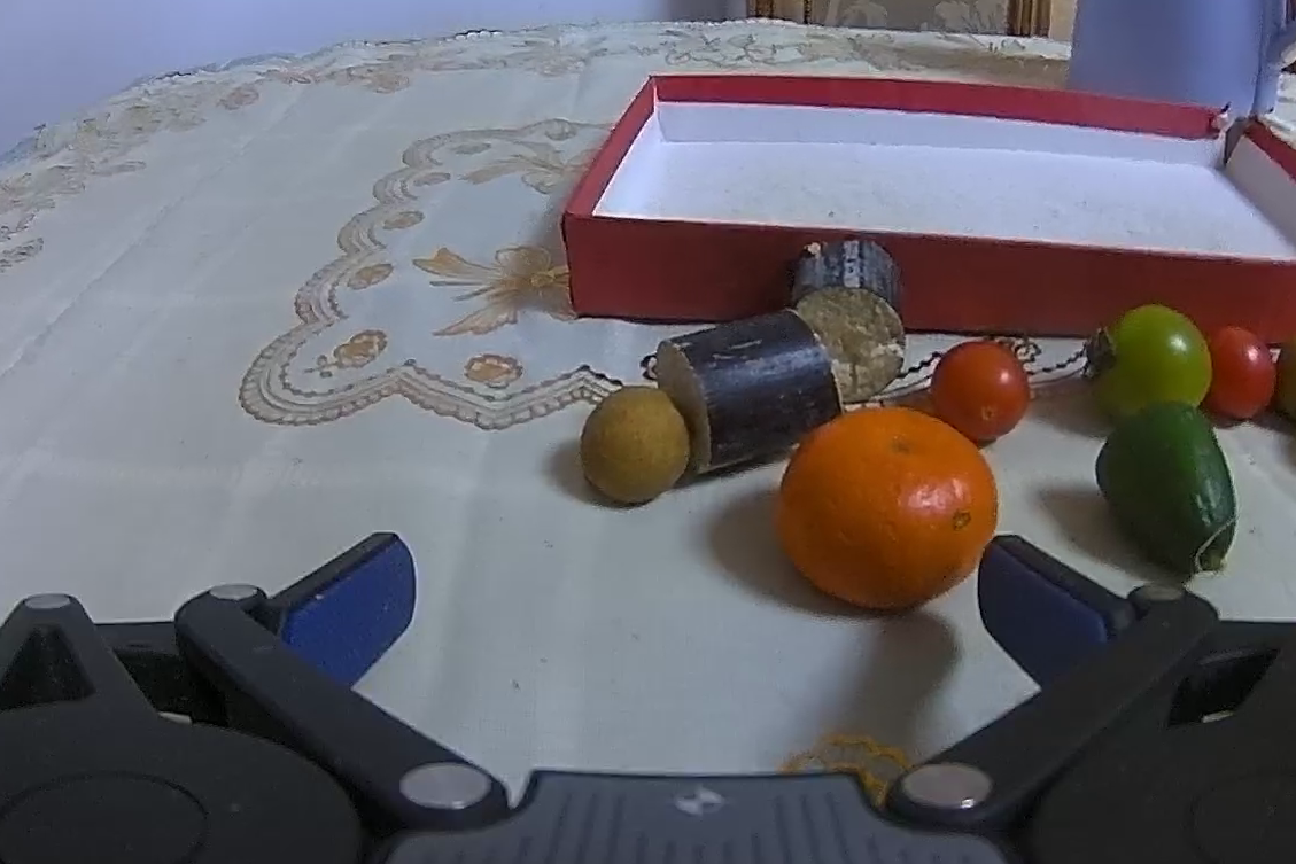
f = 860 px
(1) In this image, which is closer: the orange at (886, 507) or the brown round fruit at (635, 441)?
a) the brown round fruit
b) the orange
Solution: b) the orange
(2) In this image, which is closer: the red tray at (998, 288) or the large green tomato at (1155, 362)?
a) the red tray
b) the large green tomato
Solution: b) the large green tomato
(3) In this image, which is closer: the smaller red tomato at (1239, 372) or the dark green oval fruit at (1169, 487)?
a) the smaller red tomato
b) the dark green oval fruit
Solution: b) the dark green oval fruit
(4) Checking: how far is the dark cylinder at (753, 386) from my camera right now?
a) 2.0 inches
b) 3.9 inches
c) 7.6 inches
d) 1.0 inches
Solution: c) 7.6 inches
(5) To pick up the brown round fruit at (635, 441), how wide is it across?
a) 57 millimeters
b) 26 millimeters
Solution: b) 26 millimeters
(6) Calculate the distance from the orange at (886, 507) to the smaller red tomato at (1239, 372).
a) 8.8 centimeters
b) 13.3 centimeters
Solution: b) 13.3 centimeters
